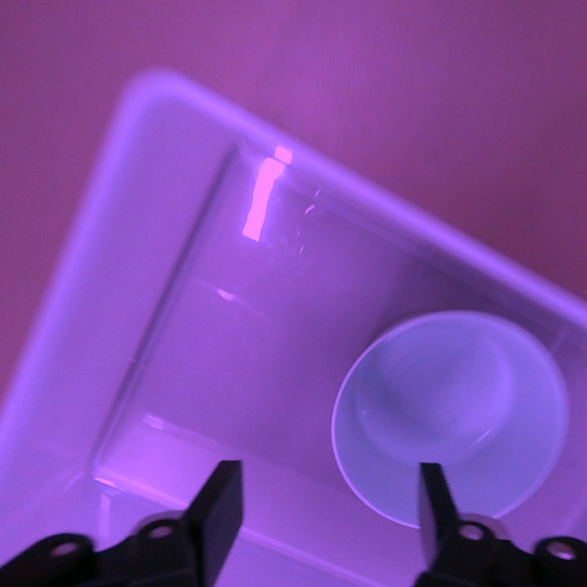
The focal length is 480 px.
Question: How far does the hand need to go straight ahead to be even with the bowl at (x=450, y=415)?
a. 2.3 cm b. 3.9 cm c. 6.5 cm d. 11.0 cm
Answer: d

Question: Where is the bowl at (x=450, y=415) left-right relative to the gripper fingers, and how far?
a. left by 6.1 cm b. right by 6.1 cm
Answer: b

